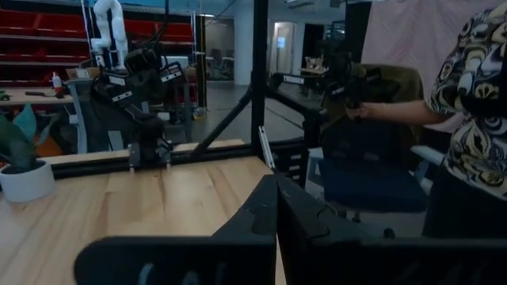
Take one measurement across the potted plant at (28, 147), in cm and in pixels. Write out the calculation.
Real span ~ 24.6 cm
Opposite edges: (28, 104), (28, 200)
Span in pixels = 200 - 104 = 96 px
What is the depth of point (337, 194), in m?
1.295
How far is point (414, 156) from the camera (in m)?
1.465
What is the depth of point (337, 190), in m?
1.292
